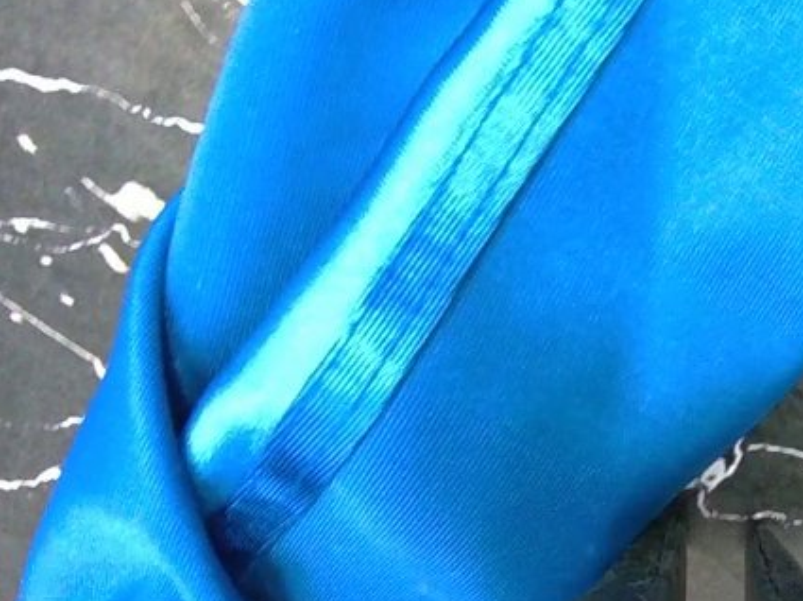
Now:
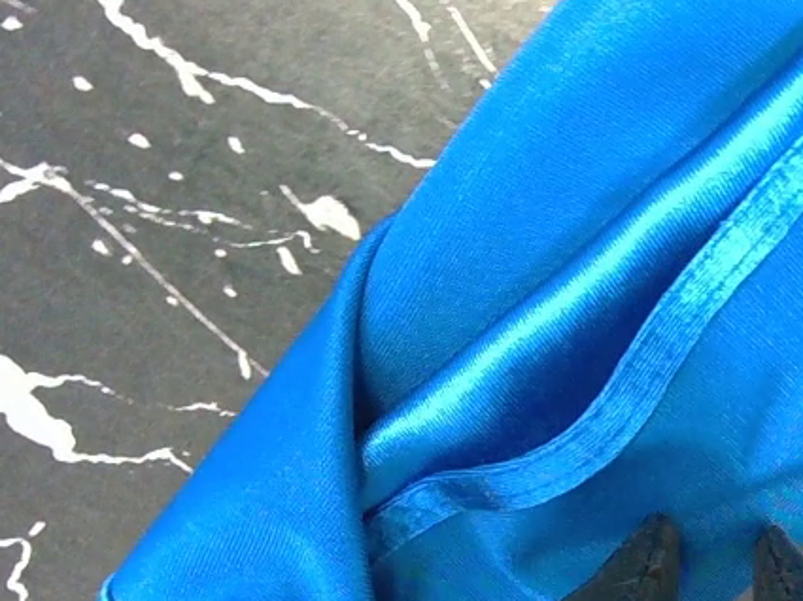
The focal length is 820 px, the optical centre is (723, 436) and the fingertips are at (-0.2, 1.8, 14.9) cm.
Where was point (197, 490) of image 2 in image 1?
[62, 506]
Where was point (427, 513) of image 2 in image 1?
[282, 502]
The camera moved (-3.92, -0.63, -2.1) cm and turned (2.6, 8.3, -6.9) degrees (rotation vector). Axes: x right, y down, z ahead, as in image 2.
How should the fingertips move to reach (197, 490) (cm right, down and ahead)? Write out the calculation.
In image 1: (62, 506)
Lens distortion: small
Corrected for the turn = (62, 506) rotated by (-2.6, -8.3, 6.9) degrees = (-171, 457)
Shift in x = -171 − 197 = -368 px
Pixels from centre = -171 − 723 = -894 px
Depth = (focal length × move right − pixels from centre × move ahead) ÷ shift = (820 × (-3.92) − (-894) × (-2.1)) ÷ (-368) = (-3214.4 − 1877.4) ÷ (-368) = -5091.8 ÷ (-368) = 13.8 cm
Right of the camera = (x − centre x) × depth ÷ focal length = (197 − 723) × 13.8 ÷ 820 = -8.9 cm
Down from the camera = (y − centre y) × depth ÷ focal length = (490 − 436) × 13.8 ÷ 820 = 0.9 cm
Offset = (right, down, depth) − fingertips = (-8.9, 0.9, 13.8) − (-0.2, 1.8, 14.9) = (-8.7, -0.9, -1.1) cm
Between the fingers? no
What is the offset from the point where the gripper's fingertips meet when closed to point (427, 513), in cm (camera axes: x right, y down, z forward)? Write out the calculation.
In image 1: (282, 502)
Lens distortion: small
Corrected for the turn = (282, 502) rotated by (-2.6, -8.3, 6.9) degrees = (105, 481)
Shift in x = 105 − 427 = -322 px
Pixels from centre = 105 − 723 = -618 px
Depth = (focal length × move right − pixels from centre × move ahead) ÷ shift = (820 × (-3.92) − (-618) × (-2.1)) ÷ (-322) = (-3214.4 − 1297.8) ÷ (-322) = -4512.2 ÷ (-322) = 14.0 cm
Right of the camera = (x − centre x) × depth ÷ focal length = (427 − 723) × 14.0 ÷ 820 = -5.1 cm
Down from the camera = (y − centre y) × depth ÷ focal length = (513 − 436) × 14.0 ÷ 820 = 1.3 cm
Offset = (right, down, depth) − fingertips = (-5.1, 1.3, 14.0) − (-0.2, 1.8, 14.9) = (-4.9, -0.5, -0.9) cm
Between the fingers? maybe
